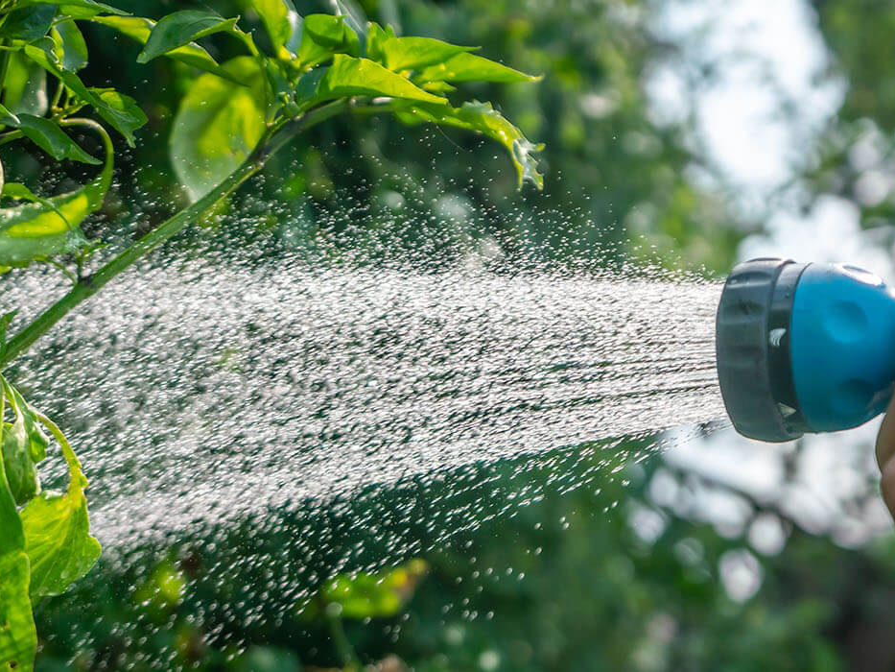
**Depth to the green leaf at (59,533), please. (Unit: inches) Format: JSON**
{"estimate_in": 13.7}

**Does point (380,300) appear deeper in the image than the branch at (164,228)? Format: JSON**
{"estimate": true}

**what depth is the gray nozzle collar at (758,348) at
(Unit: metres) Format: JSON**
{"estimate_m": 0.434}

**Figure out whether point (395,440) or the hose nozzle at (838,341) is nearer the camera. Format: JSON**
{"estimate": "hose nozzle at (838,341)"}

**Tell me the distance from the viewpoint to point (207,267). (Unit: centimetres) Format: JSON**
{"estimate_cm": 60.4}

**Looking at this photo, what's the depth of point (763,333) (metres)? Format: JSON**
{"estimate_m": 0.433}

